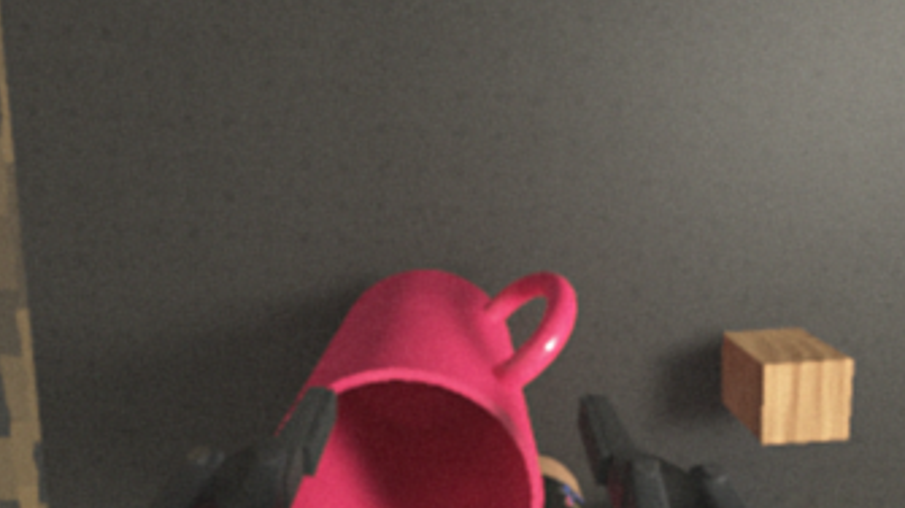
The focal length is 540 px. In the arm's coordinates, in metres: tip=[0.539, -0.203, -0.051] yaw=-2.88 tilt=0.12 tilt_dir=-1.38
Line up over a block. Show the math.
Block: pixel (787, 385)
Spot straight below the gripper: (457, 390)
Gap right in the image ≈ 0.146 m
Gap up in the image ≈ -0.031 m
Image right, in the arm's axes = (cos(yaw), sin(yaw)) = (cos(-2.88), sin(-2.88)) = (-0.966, -0.259)
Image up, in the arm's axes = (-sin(yaw), cos(yaw)) = (0.259, -0.966)
Move = gap right * image right + gap up * image up = 0.146 * (-0.966, -0.259) + (-0.031) * (0.259, -0.966) = (-0.149, -0.008) m
New position = tip + move = (0.539, -0.203) + (-0.149, -0.008) = (0.390, -0.211) m
Distance to move = sqrt((-0.149)^2 + (-0.008)^2) = 0.149 m
Already lined up (within 0.02 m)? 0.149 >= 0.02, so no
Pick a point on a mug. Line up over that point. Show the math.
Mug: pixel (425, 428)
Spot straight below the gripper: (457, 390)
Gap right in the image ≈ -0.015 m
Gap up in the image ≈ -0.078 m
Image right, in the arm's axes = (cos(yaw), sin(yaw)) = (cos(-2.88), sin(-2.88)) = (-0.966, -0.259)
Image up, in the arm's axes = (-sin(yaw), cos(yaw)) = (0.259, -0.966)
Move = gap right * image right + gap up * image up = -0.015 * (-0.966, -0.259) + (-0.078) * (0.259, -0.966) = (-0.006, 0.079) m
New position = tip + move = (0.539, -0.203) + (-0.006, 0.079) = (0.533, -0.124) m
Distance to move = sqrt((-0.006)^2 + 0.079^2) = 0.079 m
Already lined up (within 0.02 m)? 0.079 >= 0.02, so no
